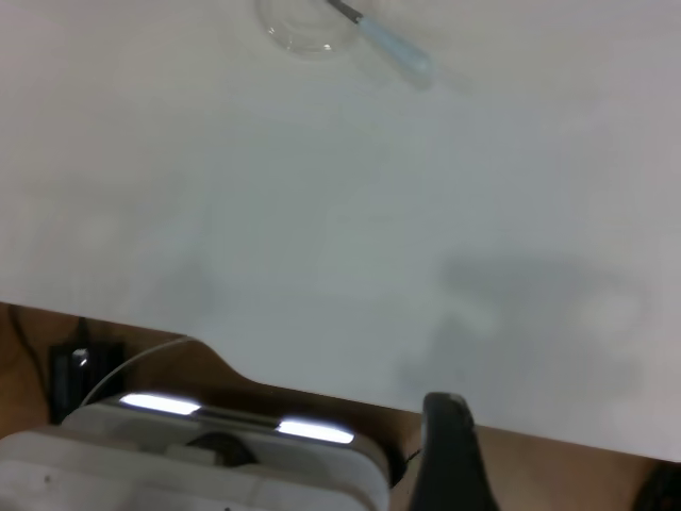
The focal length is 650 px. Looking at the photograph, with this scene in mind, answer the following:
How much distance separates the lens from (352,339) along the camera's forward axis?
1.510 feet

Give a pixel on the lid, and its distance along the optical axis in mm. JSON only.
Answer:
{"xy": [309, 28], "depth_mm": 462}

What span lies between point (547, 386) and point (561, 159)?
157mm

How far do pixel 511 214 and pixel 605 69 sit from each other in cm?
11.6

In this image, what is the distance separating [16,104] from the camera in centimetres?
48.5

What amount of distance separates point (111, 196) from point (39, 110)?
84mm

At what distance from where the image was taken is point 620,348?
0.443 m

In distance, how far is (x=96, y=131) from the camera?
0.479m

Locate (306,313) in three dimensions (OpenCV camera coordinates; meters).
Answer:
(-0.020, 0.037, 0.463)

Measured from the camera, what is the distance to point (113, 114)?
1.566 feet

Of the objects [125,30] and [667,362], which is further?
[125,30]

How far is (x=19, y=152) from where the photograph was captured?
48.5 centimetres

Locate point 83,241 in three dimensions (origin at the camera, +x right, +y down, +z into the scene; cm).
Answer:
(-18.5, -1.5, 48.0)

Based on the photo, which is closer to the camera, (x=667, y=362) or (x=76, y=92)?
(x=667, y=362)

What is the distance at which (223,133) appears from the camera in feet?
1.541

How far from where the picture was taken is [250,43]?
467mm

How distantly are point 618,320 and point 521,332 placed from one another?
0.211ft
